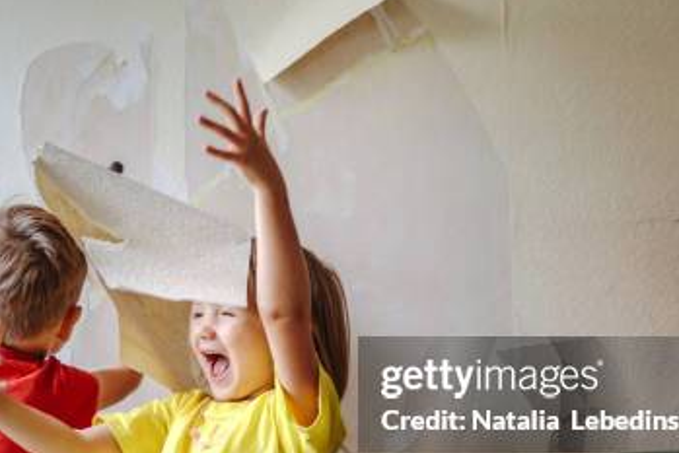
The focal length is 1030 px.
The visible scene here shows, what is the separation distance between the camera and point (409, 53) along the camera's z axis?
183 centimetres

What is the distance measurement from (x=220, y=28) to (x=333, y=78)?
8.7 inches

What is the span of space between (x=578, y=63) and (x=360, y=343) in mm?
623

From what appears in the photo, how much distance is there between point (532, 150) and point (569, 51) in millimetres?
188

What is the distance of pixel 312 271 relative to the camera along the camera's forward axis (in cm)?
152

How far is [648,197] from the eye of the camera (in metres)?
1.84

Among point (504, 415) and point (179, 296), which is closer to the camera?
point (179, 296)

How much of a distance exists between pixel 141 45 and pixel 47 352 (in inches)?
23.6

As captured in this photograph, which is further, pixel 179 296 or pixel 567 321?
pixel 567 321

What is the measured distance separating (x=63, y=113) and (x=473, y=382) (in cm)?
86

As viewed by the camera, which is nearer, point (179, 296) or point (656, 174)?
point (179, 296)

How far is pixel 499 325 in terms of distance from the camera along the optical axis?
179 cm

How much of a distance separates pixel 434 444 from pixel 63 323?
26.2 inches

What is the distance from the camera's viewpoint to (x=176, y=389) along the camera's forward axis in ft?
5.24

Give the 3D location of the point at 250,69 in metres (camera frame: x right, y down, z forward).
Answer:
(-0.16, -0.28, 1.82)

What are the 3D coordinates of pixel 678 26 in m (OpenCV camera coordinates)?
(0.59, -0.35, 1.88)

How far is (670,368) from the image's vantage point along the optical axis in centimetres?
180

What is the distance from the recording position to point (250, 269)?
140 cm

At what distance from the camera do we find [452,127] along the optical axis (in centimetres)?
182

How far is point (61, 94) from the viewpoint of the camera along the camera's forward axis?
181 cm

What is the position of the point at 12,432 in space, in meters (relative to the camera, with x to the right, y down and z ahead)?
(-0.44, 0.28, 1.36)
